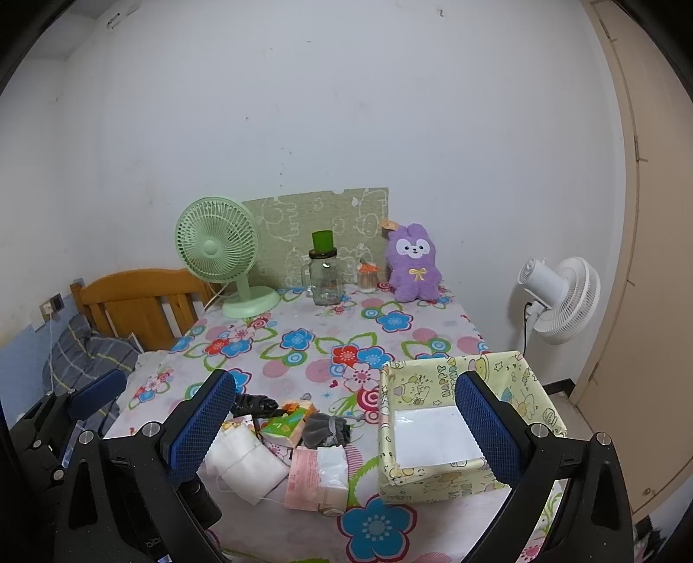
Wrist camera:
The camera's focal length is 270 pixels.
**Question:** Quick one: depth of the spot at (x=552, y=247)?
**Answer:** 73.1 centimeters

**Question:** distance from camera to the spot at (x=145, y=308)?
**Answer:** 84.6 centimeters

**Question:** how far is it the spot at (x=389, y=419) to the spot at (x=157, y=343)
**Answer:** 107.9 centimeters

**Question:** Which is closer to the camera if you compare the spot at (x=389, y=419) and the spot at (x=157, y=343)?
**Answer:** The spot at (x=389, y=419)

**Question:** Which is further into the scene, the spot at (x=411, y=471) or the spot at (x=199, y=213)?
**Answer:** The spot at (x=199, y=213)

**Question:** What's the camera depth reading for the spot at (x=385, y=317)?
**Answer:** 61.8 centimeters

